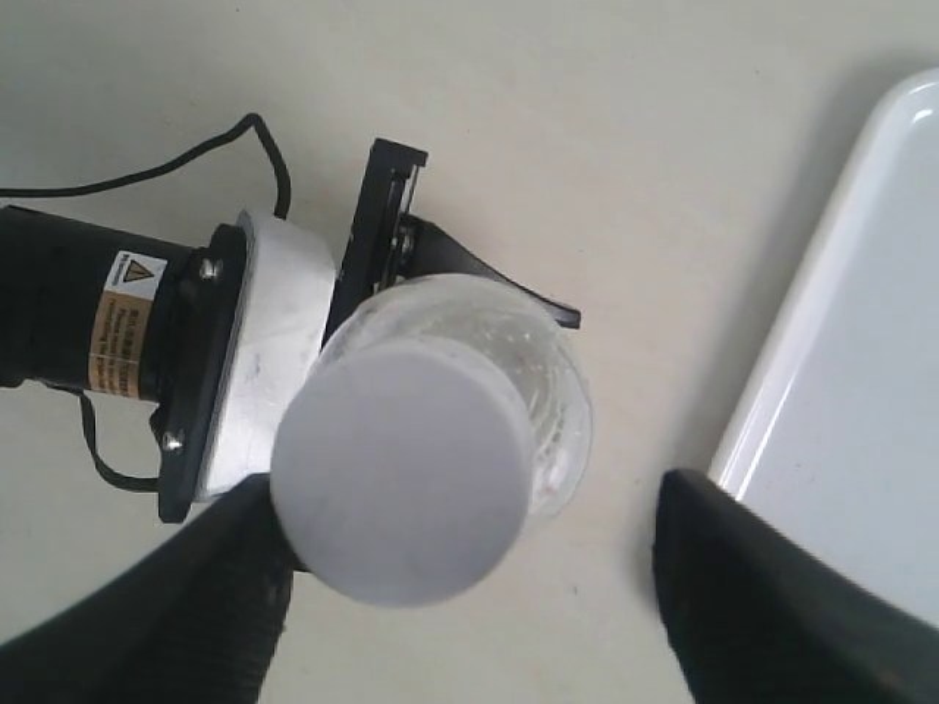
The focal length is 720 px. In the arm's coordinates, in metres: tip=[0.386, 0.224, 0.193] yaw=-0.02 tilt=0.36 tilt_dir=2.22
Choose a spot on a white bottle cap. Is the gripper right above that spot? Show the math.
White bottle cap: at (405, 446)
Going straight down, the gripper lands at: (477, 526)
Gap right in the image: about -0.006 m
Gap up in the image: about 0.018 m
Image right, in the arm's axes = (cos(yaw), sin(yaw)) = (cos(-0.02), sin(-0.02)) = (1.000, -0.020)
Image up, in the arm's axes = (-sin(yaw), cos(yaw)) = (0.020, 1.000)
Move = gap right * image right + gap up * image up = -0.006 * (1.000, -0.020) + 0.018 * (0.020, 1.000) = (-0.006, 0.018) m
Goal = tip + move = (0.386, 0.224) + (-0.006, 0.018) = (0.380, 0.242) m
Distance to move = sqrt((-0.006)^2 + 0.018^2) = 0.019 m
Lined up (within 0.02 m)? 0.019 < 0.02, so yes
